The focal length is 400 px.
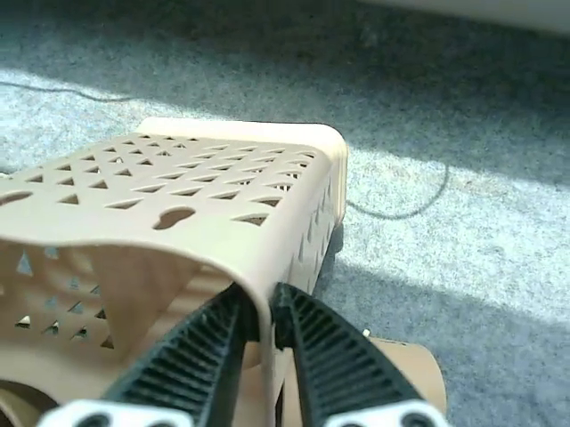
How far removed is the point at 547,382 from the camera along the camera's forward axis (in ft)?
0.834

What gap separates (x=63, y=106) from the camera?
1.098 feet

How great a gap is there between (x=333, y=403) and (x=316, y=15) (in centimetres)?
36.0

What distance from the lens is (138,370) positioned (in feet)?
0.276

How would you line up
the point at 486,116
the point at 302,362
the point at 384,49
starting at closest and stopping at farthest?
the point at 302,362 → the point at 486,116 → the point at 384,49

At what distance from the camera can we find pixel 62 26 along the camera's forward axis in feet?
1.200

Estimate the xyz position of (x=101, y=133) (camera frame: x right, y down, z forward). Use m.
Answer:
(-0.156, -0.065, 0.324)

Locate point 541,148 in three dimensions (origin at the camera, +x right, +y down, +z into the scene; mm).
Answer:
(191, -51, 313)

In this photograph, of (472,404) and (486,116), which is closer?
(472,404)

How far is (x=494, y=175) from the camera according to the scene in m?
0.306

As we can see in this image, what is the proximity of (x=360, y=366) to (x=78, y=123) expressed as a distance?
1.065ft

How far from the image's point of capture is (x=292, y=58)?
1.146 feet

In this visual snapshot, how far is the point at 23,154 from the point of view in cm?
31.9

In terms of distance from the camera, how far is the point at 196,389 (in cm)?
8.3

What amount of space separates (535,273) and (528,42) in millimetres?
209

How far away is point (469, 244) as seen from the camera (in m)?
0.287

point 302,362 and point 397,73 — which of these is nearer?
point 302,362

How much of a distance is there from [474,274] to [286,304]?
0.210m

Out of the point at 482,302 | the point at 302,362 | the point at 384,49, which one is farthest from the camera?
the point at 384,49

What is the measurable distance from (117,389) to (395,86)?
1.040ft

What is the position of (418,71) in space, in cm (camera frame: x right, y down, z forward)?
(10.4, -12.1, 34.2)

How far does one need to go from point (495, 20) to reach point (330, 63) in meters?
0.155
